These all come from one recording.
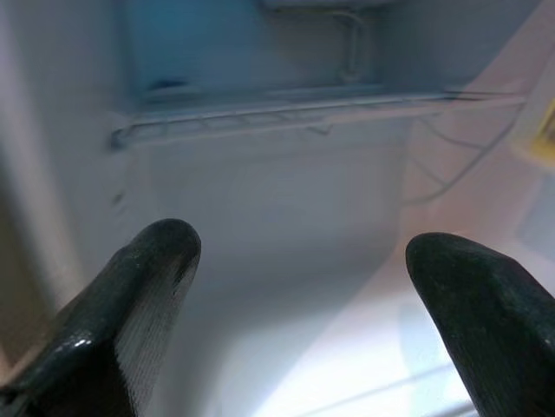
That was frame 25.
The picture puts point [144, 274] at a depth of 6.9 cm.
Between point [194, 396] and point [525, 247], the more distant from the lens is point [525, 247].
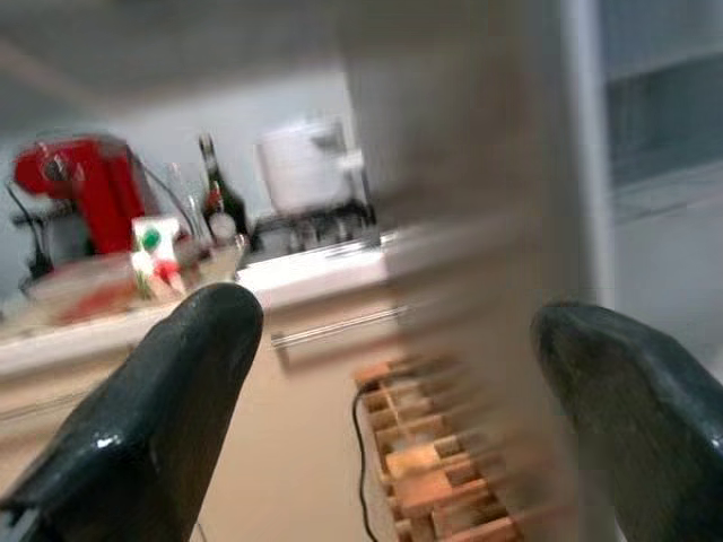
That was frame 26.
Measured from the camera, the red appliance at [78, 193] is 81.3 cm away.
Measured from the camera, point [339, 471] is 71.8 cm away.
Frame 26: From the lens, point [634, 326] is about 7.6 cm away.
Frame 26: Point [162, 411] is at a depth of 6.1 cm.
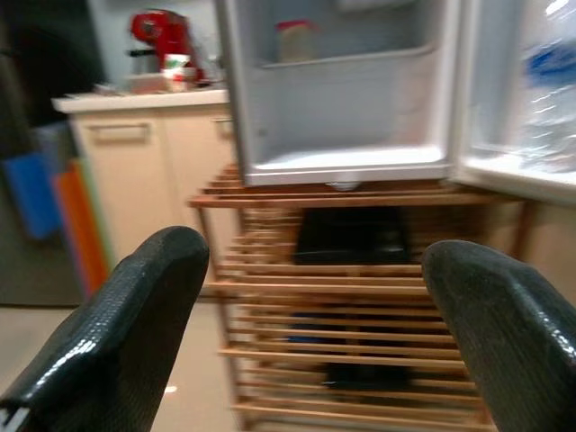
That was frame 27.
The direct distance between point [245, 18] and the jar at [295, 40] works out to 10.2 cm.
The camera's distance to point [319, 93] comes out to 80.4 cm.
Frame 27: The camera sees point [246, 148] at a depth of 67.4 cm.
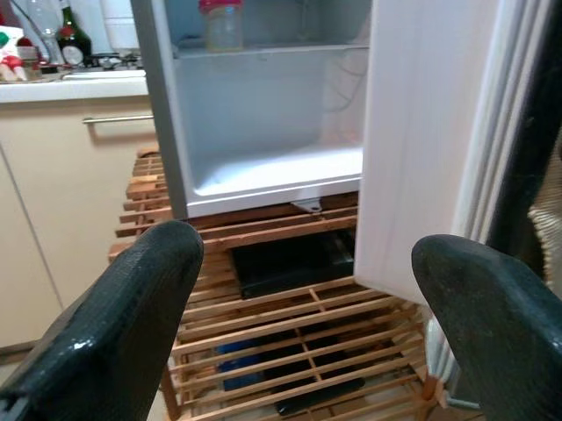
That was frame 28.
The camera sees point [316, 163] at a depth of 62.4 cm.
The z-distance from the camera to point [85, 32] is 107.9 cm.
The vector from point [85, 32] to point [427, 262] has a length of 130.6 cm.
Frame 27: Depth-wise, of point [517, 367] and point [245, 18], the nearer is point [517, 367].
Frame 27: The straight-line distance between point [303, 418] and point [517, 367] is 95.3 cm.
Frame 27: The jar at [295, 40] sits 68.9 cm from the camera.
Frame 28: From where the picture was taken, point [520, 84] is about 18.5 cm away.
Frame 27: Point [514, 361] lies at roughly 6.6 cm from the camera.
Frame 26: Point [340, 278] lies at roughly 64.0 cm from the camera.
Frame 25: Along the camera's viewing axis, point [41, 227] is 11.3 cm out.
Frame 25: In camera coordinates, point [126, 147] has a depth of 22.3 cm.
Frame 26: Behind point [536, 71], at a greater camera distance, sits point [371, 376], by 46.0 cm.
